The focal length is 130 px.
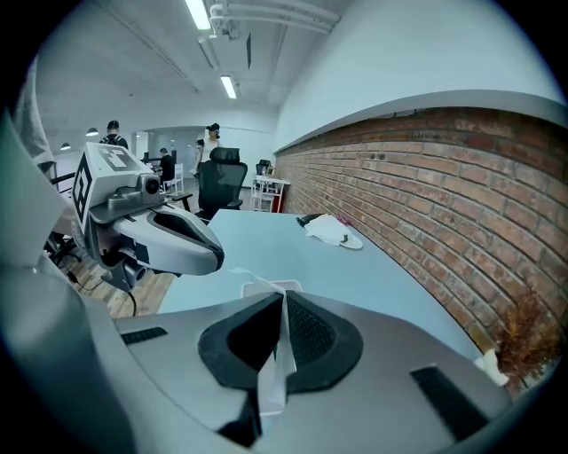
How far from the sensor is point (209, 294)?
0.821ft

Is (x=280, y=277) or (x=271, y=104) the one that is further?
(x=271, y=104)

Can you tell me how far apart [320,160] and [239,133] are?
3897 mm

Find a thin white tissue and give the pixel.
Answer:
(280, 350)

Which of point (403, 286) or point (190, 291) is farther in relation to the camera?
point (403, 286)

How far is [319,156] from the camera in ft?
4.21

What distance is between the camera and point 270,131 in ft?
12.67

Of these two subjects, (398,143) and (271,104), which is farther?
(271,104)

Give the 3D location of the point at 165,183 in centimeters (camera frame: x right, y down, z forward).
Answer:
(-313.9, -110.2, 268.6)

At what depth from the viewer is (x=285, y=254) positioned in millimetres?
442

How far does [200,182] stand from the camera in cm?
129.7

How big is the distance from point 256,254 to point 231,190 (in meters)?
1.16

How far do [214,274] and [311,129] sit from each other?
1444mm

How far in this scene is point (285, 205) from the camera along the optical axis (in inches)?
101.89

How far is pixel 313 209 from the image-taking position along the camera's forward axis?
1371 millimetres

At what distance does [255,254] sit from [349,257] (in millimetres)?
351

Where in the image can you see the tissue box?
(268, 287)

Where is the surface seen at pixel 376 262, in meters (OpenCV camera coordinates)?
(0.367, 0.153, 0.475)

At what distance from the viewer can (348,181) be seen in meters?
0.86

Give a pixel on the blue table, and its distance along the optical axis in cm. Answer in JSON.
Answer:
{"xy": [336, 266], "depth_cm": 42.4}
